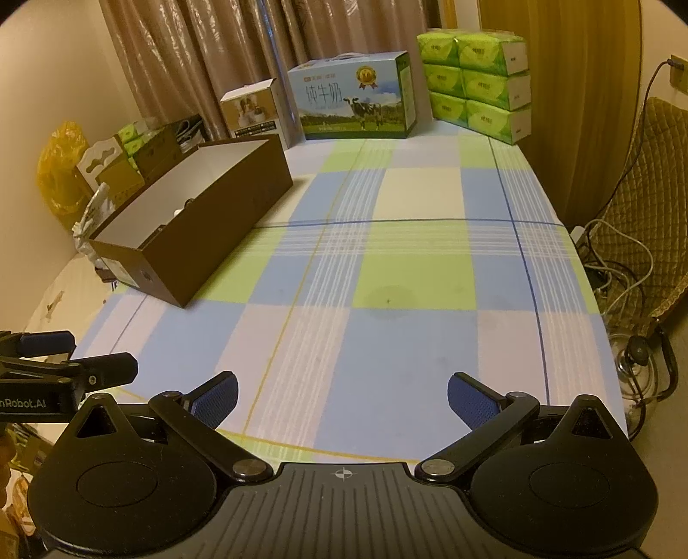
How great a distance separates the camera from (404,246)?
0.441 m

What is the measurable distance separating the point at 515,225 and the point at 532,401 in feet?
1.390

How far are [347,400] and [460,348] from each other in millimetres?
128

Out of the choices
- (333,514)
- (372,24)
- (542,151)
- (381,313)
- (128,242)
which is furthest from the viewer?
(372,24)

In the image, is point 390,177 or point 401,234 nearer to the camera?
point 401,234

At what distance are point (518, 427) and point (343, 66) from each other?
2.465 ft

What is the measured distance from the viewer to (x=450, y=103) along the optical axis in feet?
2.164

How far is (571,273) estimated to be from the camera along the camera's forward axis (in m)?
0.348

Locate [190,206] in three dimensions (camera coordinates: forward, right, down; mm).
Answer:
(412, -219, -131)

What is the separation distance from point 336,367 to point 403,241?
8.39 inches

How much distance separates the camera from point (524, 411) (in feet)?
0.246

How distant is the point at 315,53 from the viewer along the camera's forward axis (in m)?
1.256

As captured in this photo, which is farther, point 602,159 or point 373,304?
point 602,159

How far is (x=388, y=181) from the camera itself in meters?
0.564

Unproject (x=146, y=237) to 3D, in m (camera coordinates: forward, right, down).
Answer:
(0.574, -0.410, -0.126)

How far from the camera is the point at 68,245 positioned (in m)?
1.313

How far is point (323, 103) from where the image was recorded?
2.222ft

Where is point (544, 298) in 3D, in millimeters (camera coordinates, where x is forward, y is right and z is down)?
(334, 243, 1)

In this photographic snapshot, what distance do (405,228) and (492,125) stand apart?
0.396 metres

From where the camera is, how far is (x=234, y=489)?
0.163ft

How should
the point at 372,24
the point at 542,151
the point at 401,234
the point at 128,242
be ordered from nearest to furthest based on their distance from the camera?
the point at 401,234 → the point at 128,242 → the point at 542,151 → the point at 372,24

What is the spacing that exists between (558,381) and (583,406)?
252 mm
